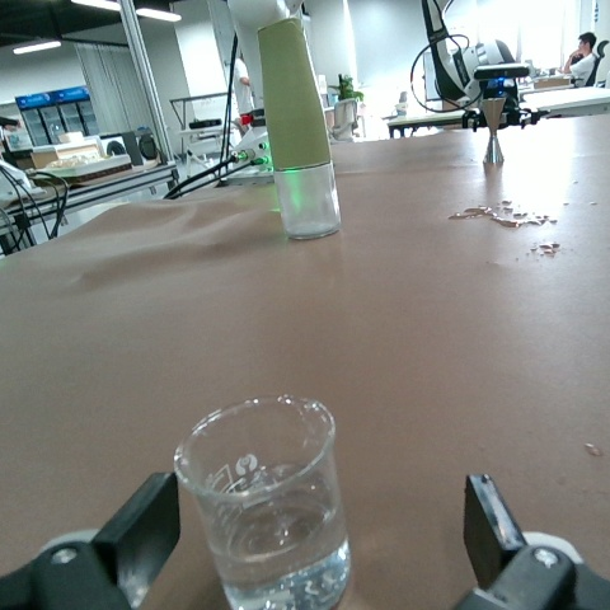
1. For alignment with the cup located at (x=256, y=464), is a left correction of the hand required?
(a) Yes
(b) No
a
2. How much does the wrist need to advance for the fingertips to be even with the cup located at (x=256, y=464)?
0.4in
